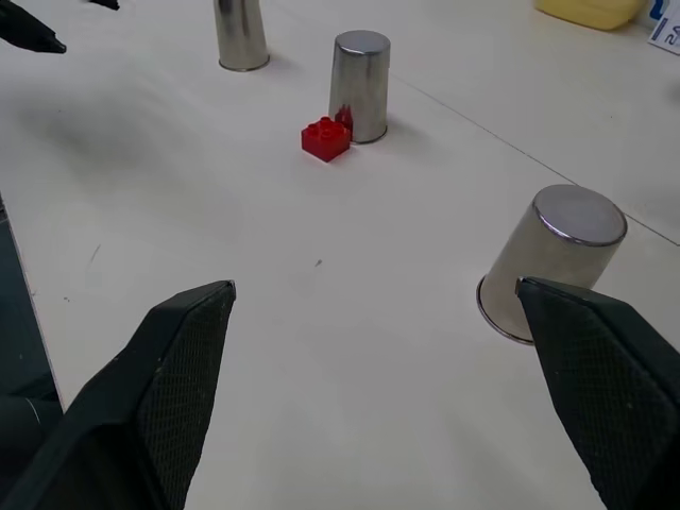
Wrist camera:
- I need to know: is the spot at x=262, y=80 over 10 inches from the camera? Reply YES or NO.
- YES
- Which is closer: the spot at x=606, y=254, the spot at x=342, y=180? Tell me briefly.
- Should be the spot at x=606, y=254.
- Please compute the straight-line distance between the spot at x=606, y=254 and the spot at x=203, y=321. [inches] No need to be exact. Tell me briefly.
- Estimated: 7 inches.
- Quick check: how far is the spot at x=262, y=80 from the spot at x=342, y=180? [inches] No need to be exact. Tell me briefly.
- That's roughly 7 inches.
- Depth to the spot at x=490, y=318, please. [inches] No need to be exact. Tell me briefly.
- About 9 inches.
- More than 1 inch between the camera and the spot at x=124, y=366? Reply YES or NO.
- YES
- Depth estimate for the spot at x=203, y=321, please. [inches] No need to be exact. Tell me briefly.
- Around 3 inches.
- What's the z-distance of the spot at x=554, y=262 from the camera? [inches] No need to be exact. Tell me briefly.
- About 8 inches.
